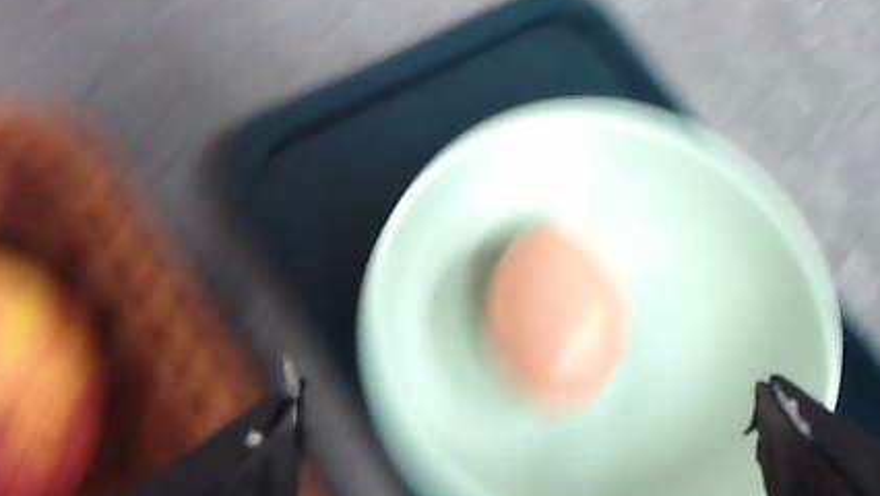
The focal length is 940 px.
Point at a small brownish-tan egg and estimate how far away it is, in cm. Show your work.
Position in the image: (554, 313)
Edges: (499, 262), (610, 373)
Span in the image = sqrt((610 - 499)**2 + (373 - 262)**2) = 157 px
Real span ~ 5.3 cm
Depth = focal length * real span / span in the image = 940 * 5.3 / 157 = 31.7 cm
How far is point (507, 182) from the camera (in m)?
0.308
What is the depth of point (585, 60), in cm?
37.2
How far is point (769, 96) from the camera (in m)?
0.386
